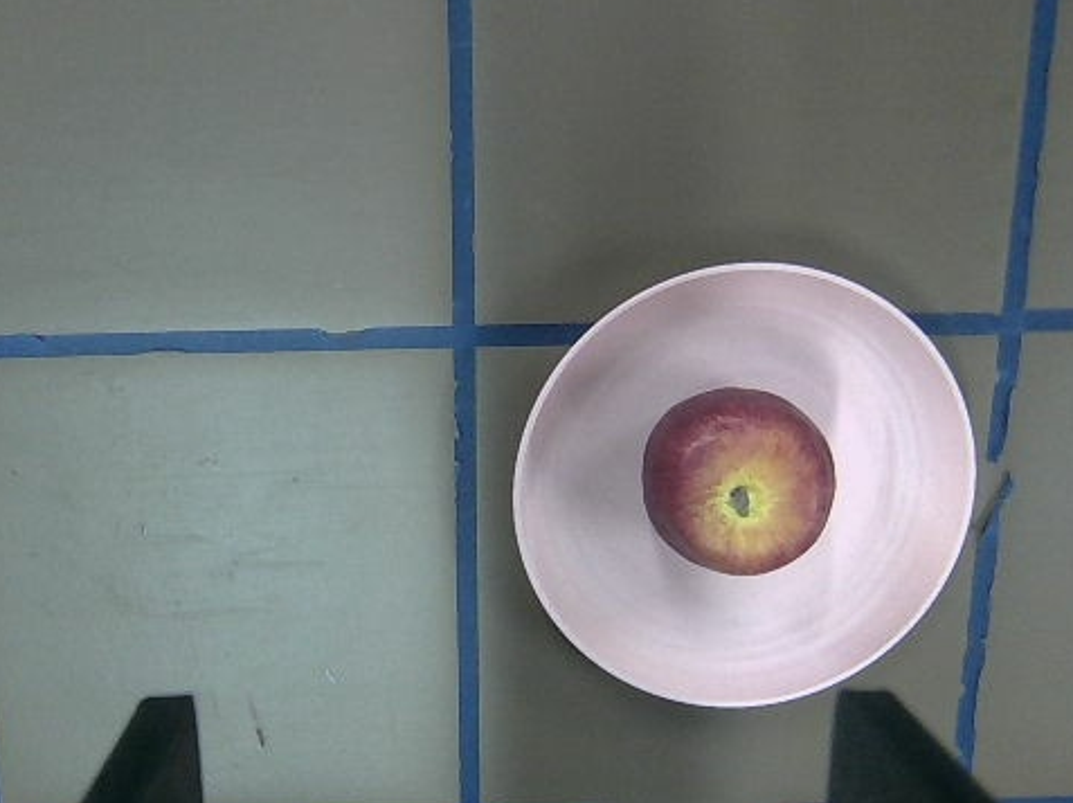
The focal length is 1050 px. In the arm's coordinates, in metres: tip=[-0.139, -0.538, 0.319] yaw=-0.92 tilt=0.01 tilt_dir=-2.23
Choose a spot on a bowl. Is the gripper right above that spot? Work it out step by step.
Bowl: pixel (696, 635)
Where the gripper would land: (477, 399)
Error right in the picture ≈ 0.101 m
Error up in the picture ≈ -0.112 m
Picture right, in the arm's axes = (cos(yaw), sin(yaw)) = (cos(-0.92), sin(-0.92)) = (0.606, -0.796)
Picture up, in the arm's axes = (-sin(yaw), cos(yaw)) = (0.796, 0.606)
Move = error right · picture right + error up · picture up = 0.101 · (0.606, -0.796) + (-0.112) · (0.796, 0.606) = (-0.028, -0.148) m
Goal = tip + move = (-0.139, -0.538) + (-0.028, -0.148) = (-0.167, -0.686) m
Distance to move = √((-0.028)² + (-0.148)²) = 0.151 m
Lined up (within 0.02 m)? 0.151 ≥ 0.02, so no
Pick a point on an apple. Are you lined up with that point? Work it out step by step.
Apple: pixel (736, 462)
Where the gripper would land: (477, 399)
Error right in the picture ≈ 0.098 m
Error up in the picture ≈ -0.016 m
Picture right, in the arm's axes = (cos(yaw), sin(yaw)) = (cos(-0.92), sin(-0.92)) = (0.606, -0.796)
Picture up, in the arm's axes = (-sin(yaw), cos(yaw)) = (0.796, 0.606)
Move = error right · picture right + error up · picture up = 0.098 · (0.606, -0.796) + (-0.016) · (0.796, 0.606) = (0.047, -0.088) m
Goal = tip + move = (-0.139, -0.538) + (0.047, -0.088) = (-0.092, -0.626) m
Distance to move = √(0.047² + (-0.088)²) = 0.100 m
Lined up (within 0.02 m)? 0.100 ≥ 0.02, so no
